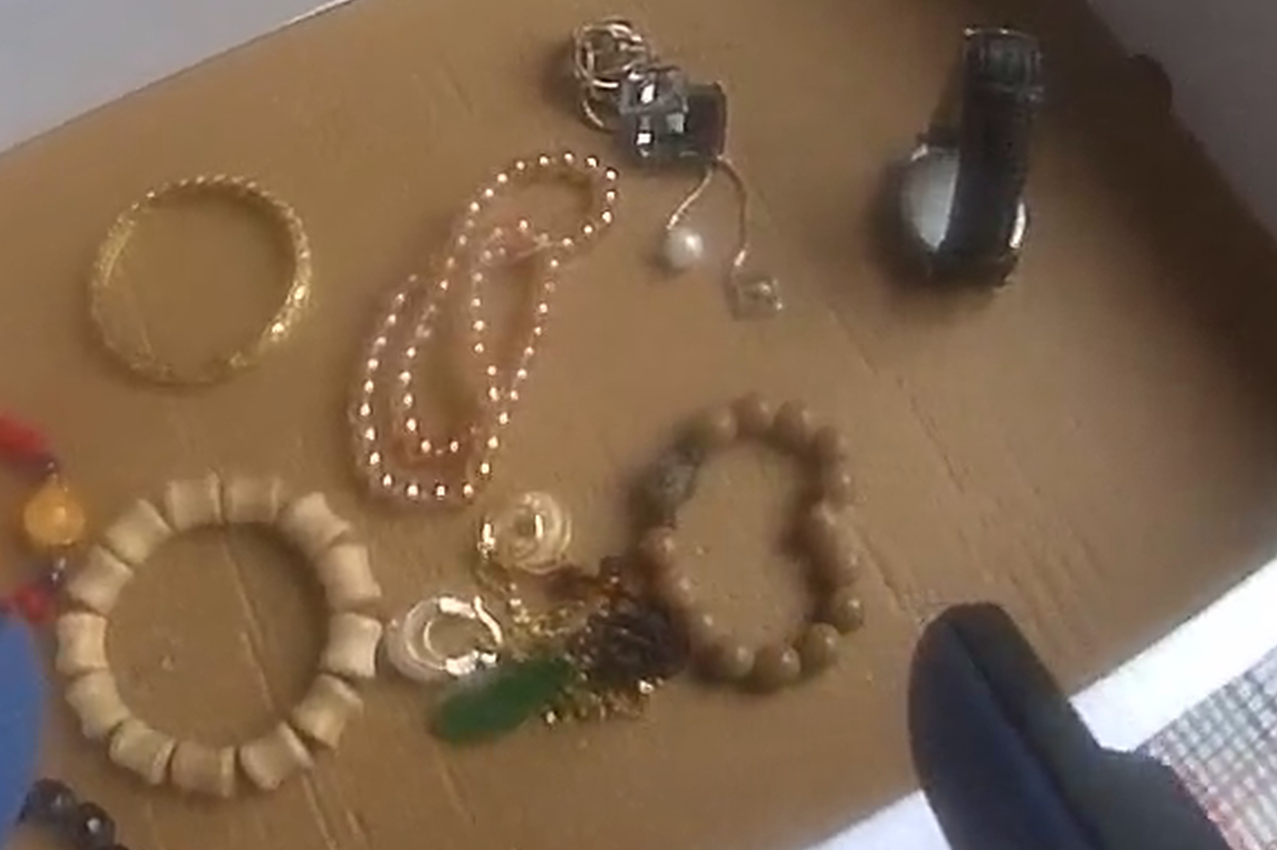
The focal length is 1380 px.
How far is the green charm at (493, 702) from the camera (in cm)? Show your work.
Real size ≈ 3.8 cm
Opposite edges: (433, 727), (576, 669)
Apparent size = √((576 - 433)² + (727 - 669)²) = 154 px
Distance from the camera = focal length × real size / apparent size = 1380 × 3.8 / 154 = 34.1 cm
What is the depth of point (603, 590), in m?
0.334
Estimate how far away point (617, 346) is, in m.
0.368
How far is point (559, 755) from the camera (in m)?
0.317
